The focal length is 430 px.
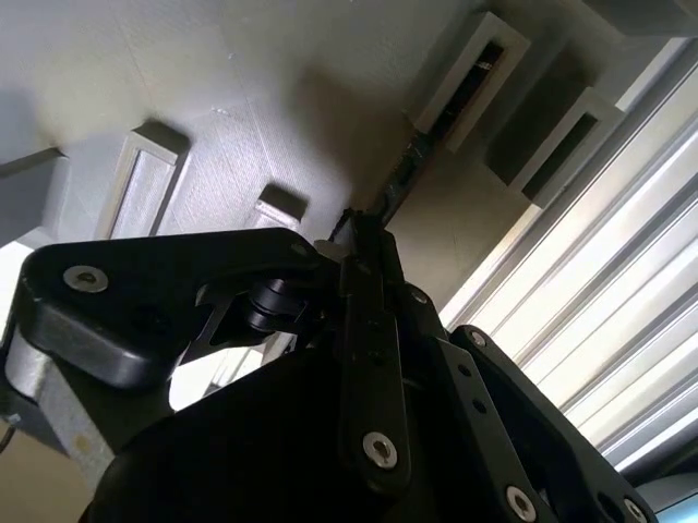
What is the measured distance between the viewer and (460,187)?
0.16 meters

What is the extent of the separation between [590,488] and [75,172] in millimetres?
182

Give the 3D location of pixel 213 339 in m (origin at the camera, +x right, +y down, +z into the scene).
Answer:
(-0.031, 0.018, 0.098)

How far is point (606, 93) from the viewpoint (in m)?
0.14

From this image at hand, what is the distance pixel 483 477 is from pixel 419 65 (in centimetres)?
12.3

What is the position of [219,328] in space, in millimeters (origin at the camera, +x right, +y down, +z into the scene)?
(-30, 16, 100)

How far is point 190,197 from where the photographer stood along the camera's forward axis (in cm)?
16.3

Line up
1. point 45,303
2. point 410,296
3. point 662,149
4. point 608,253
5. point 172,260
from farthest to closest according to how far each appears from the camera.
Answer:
point 608,253, point 662,149, point 410,296, point 172,260, point 45,303

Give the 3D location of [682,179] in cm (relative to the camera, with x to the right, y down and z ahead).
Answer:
(12.8, -3.1, 16.3)

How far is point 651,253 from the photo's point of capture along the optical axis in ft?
0.58

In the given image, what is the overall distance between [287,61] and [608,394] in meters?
0.22

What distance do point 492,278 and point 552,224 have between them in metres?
0.03

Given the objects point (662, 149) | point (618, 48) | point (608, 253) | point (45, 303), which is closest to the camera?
point (45, 303)

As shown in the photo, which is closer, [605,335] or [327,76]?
[327,76]

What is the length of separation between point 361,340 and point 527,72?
0.11 m

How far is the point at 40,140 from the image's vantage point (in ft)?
0.51

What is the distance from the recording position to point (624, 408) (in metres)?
0.22

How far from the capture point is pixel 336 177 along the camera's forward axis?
15.8cm

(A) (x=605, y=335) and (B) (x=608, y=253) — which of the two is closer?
(B) (x=608, y=253)

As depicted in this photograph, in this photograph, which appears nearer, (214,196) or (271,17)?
(271,17)

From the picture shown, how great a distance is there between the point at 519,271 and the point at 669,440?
0.14 m

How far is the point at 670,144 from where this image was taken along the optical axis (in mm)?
157

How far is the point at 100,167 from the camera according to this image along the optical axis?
0.16 meters
